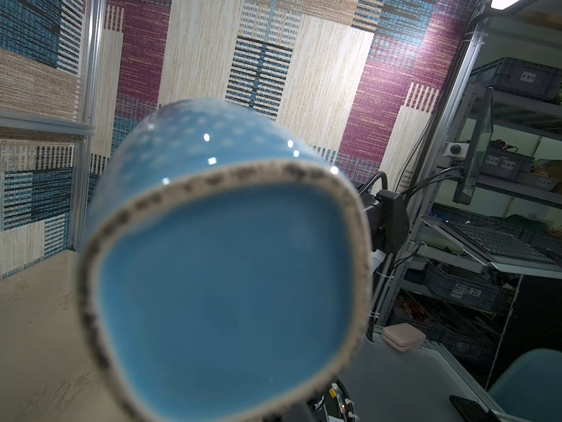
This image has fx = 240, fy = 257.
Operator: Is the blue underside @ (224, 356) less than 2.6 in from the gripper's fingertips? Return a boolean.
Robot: true
